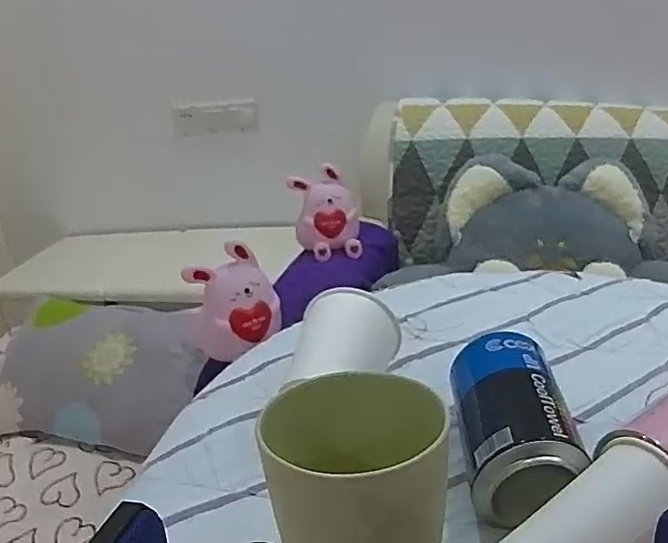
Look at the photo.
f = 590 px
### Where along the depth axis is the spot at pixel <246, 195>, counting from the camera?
~156.5 centimetres

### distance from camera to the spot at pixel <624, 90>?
~115.4 centimetres

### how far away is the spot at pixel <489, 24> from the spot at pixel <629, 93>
~34.3 centimetres

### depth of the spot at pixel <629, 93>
~115.1 centimetres

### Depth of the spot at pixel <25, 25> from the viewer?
~153.9 centimetres

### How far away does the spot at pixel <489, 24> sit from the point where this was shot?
~119.5 centimetres

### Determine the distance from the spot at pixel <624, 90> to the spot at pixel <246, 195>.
~97.0 centimetres

